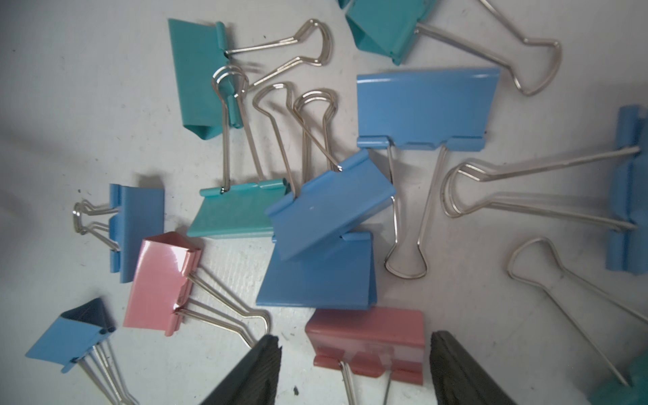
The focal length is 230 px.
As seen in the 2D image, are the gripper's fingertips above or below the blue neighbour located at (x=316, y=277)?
The gripper's fingertips appear below the blue neighbour located at (x=316, y=277) in the 2D image.
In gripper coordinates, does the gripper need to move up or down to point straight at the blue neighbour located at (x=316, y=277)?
It's up in the gripper's frame.
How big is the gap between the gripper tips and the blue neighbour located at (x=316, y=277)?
Distance is 29 millimeters.
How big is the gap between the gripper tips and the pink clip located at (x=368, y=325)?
Distance is 11 millimeters.
